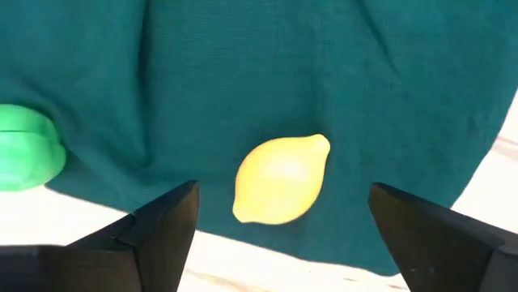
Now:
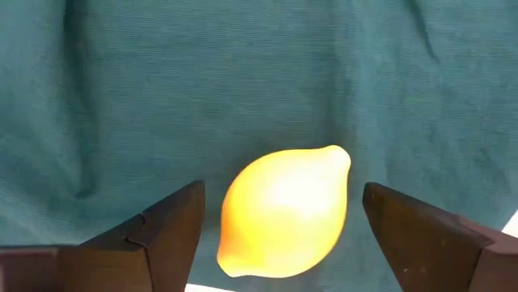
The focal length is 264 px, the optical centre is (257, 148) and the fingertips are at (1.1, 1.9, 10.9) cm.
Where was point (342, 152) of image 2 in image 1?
[324, 140]
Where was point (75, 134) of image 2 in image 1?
[141, 124]
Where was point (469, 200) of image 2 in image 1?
[423, 181]
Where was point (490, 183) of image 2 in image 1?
[440, 168]
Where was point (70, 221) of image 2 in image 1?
[138, 181]
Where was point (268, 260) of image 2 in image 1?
[266, 212]
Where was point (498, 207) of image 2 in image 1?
[445, 188]
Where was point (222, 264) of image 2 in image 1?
[236, 213]
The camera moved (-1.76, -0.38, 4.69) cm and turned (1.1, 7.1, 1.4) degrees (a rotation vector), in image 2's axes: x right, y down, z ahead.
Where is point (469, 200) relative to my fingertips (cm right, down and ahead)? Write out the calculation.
In image 1: (423, 181)
Lens distortion: small
Corrected for the turn = (423, 181) rotated by (-1.1, -7.1, -1.4) degrees = (382, 180)
Parallax in x = 382 - 469 = -87 px
Pixels from centre = 382 - 257 = 125 px
Depth = (focal length * move right - pixels from centre * move ahead) / parallax = (264 * (-1.76) - 125 * 4.69) / (-87) = (-464.64 - 586.25) / (-87) = -1050.89 / (-87) = 12.1 cm
Right of the camera = (x - centre x) * depth / focal length = (469 - 257) * 12.1 / 264 = 9.7 cm
Down from the camera = (y - centre y) * depth / focal length = (200 - 148) * 12.1 / 264 = 2.4 cm
From the fingertips = (right, down, depth) - fingertips = (9.7, 2.4, 12.1) - (1.1, 1.9, 10.9) = (8.6, 0.5, 1.2) cm
If I closed now, would that point be between the fingertips? no
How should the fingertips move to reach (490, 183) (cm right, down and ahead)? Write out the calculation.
In image 1: (440, 168)
Lens distortion: small
Corrected for the turn = (440, 168) rotated by (-1.1, -7.1, -1.4) degrees = (396, 168)
Parallax in x = 396 - 490 = -94 px
Pixels from centre = 396 - 257 = 139 px
Depth = (focal length * move right - pixels from centre * move ahead) / parallax = (264 * (-1.76) - 139 * 4.69) / (-94) = (-464.64 - 651.91) / (-94) = -1116.55 / (-94) = 11.9 cm
Right of the camera = (x - centre x) * depth / focal length = (490 - 257) * 11.9 / 264 = 10.5 cm
Down from the camera = (y - centre y) * depth / focal length = (183 - 148) * 11.9 / 264 = 1.6 cm
From the fingertips = (right, down, depth) - fingertips = (10.5, 1.6, 11.9) - (1.1, 1.9, 10.9) = (9.4, -0.3, 1.0) cm
If I closed now, would that point be between the fingertips? no
